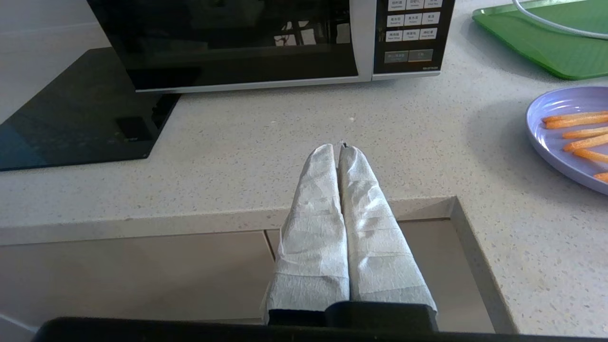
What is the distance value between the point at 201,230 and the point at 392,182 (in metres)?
0.22

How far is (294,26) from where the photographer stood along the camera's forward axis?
416mm

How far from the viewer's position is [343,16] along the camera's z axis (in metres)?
0.41

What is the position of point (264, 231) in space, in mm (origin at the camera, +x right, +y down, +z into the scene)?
(-47, 69, 349)

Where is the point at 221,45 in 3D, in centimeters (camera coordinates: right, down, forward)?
(-12.1, -18.0, 43.7)

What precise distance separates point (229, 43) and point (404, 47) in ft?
0.82

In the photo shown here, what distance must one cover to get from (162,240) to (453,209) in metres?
0.33

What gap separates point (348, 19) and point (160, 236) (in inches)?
14.40

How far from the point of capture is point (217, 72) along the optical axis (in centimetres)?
46.4

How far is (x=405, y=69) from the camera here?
0.45 meters

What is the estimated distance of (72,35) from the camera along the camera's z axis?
756mm

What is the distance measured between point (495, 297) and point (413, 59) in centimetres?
32.5

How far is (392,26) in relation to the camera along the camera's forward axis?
412mm

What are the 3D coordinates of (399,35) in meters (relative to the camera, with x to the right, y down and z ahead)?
(0.130, -0.187, 0.419)

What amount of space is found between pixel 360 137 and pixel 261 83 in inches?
7.29

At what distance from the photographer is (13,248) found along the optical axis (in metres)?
0.39

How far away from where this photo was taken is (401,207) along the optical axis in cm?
32.3

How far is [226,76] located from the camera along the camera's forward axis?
1.530 feet
